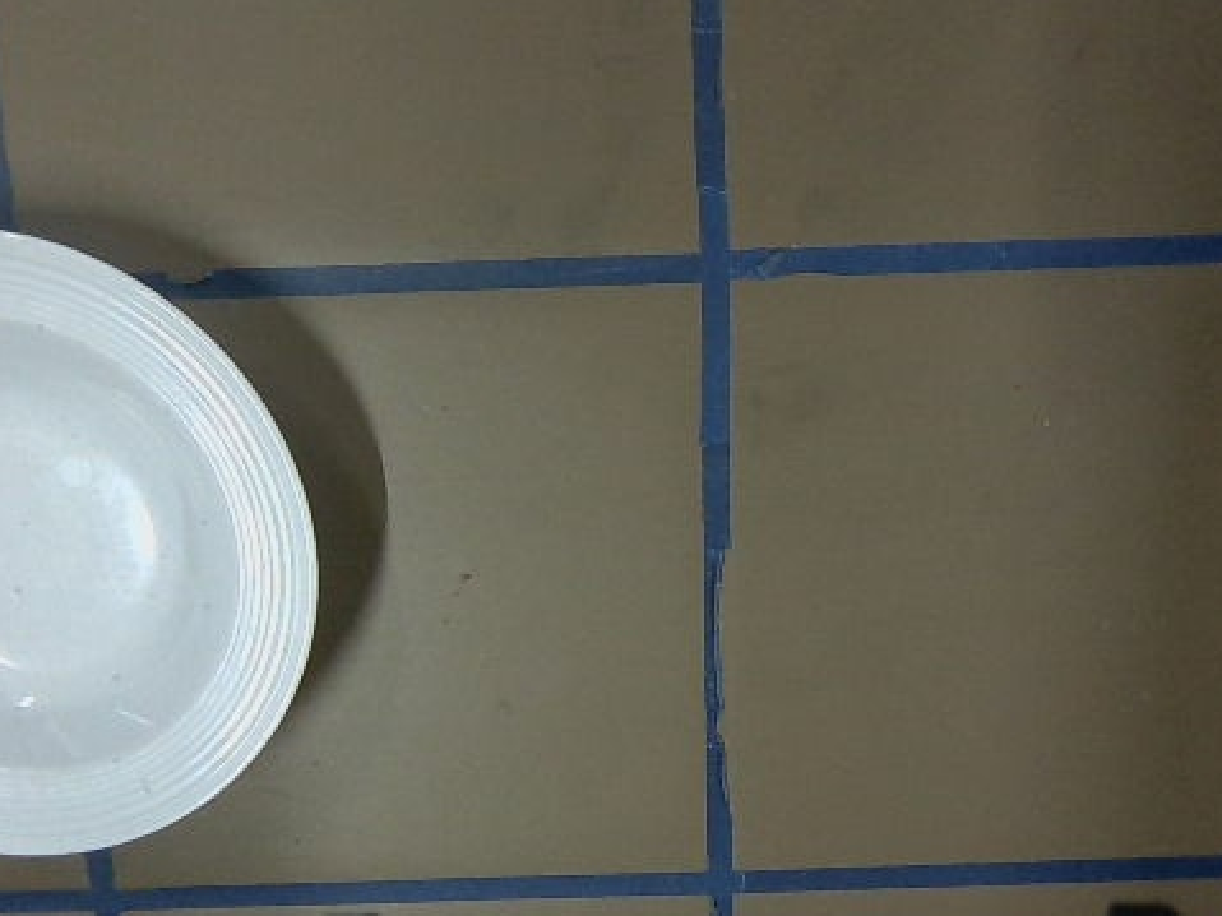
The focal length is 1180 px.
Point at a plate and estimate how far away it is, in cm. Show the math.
Position in the image: (72, 572)
Edges: (71, 251), (71, 850)
Apparent size = 850 - 251 = 599 px
Real size: about 21.4 cm
Depth = focal length * real size / apparent size = 1180 * 21.4 / 599 = 42.2 cm
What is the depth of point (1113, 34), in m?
0.393
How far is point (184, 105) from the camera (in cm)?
39.6
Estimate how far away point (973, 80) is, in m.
0.396
